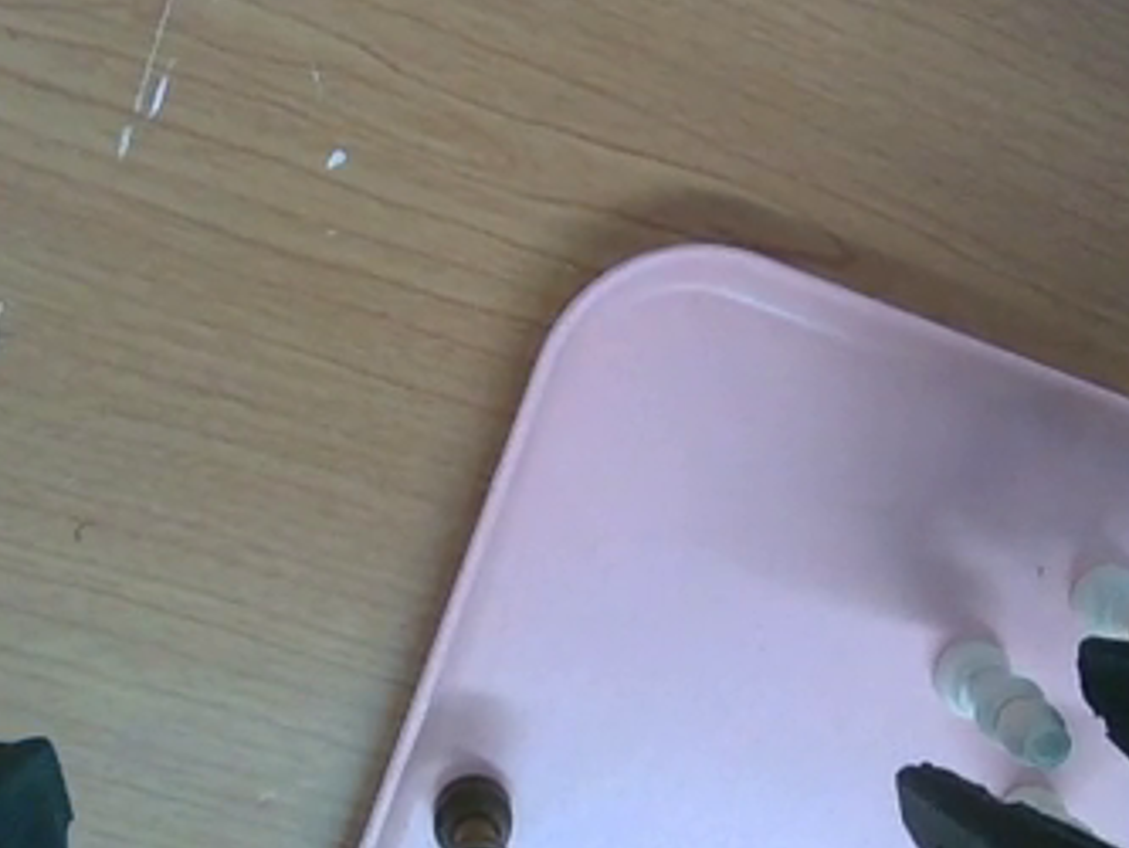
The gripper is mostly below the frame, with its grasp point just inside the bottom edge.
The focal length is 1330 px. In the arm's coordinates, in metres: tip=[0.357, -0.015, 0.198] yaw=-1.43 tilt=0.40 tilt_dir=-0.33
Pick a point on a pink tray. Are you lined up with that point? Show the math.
Pink tray: at (771, 490)
Going straight down, the gripper lands at: (518, 453)
Offset right in the image ≈ 0.054 m
Offset up in the image ≈ -0.012 m
Image right, in the arm's axes = (cos(yaw), sin(yaw)) = (cos(-1.43), sin(-1.43)) = (0.140, -0.990)
Image up, in the arm's axes = (-sin(yaw), cos(yaw)) = (0.990, 0.140)
Move = offset right × image right + offset up × image up = 0.054 × (0.140, -0.990) + (-0.012) × (0.990, 0.140) = (-0.004, -0.055) m
Target = tip + move = (0.357, -0.015) + (-0.004, -0.055) = (0.353, -0.070) m
Length of the move = √((-0.004)² + (-0.055)²) = 0.055 m
Lined up (within 0.02 m)? 0.055 ≥ 0.02, so no
